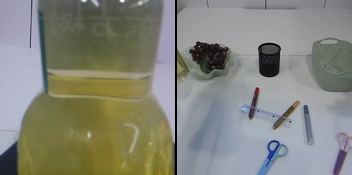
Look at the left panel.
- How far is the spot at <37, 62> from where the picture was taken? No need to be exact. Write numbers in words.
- Eight hundred twenty-seven millimetres.
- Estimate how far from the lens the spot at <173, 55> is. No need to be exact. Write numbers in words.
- One thousand fifty-five millimetres.
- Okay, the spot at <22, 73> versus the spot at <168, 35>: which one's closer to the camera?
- The spot at <22, 73>.
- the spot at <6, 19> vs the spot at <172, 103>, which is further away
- The spot at <6, 19>.
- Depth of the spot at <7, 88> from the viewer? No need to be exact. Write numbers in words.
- Six hundred nine millimetres.
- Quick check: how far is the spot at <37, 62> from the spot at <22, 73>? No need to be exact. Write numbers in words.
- One hundred twenty-two millimetres.
